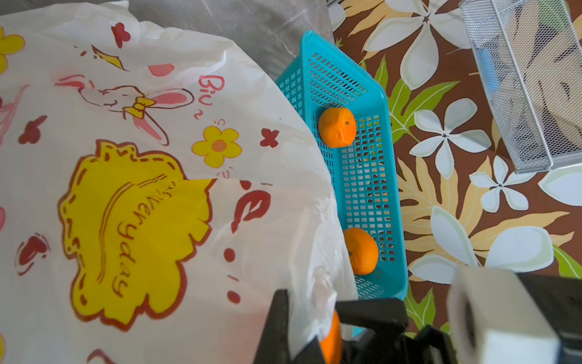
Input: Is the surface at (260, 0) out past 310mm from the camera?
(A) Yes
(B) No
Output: A
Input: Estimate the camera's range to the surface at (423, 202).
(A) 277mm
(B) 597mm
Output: B
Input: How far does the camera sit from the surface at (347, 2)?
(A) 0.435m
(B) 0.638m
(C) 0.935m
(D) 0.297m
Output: B
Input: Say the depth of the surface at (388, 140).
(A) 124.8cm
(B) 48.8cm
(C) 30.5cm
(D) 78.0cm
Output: B
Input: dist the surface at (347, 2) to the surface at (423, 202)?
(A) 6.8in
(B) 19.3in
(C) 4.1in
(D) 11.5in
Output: B
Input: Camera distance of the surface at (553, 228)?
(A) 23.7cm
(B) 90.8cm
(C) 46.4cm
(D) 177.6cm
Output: C
